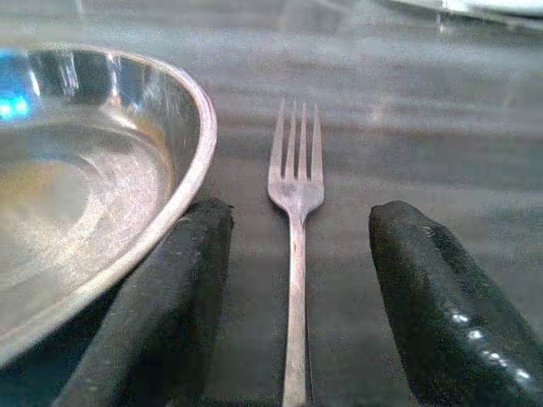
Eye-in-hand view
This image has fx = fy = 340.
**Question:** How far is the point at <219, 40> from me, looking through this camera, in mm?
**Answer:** around 247 mm

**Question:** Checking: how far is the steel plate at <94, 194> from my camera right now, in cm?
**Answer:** around 13 cm

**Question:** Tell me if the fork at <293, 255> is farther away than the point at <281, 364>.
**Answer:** yes

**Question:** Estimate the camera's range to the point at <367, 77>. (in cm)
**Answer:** around 22 cm

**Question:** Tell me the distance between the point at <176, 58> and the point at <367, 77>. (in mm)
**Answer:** around 123 mm

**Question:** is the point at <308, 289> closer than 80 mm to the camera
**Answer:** no

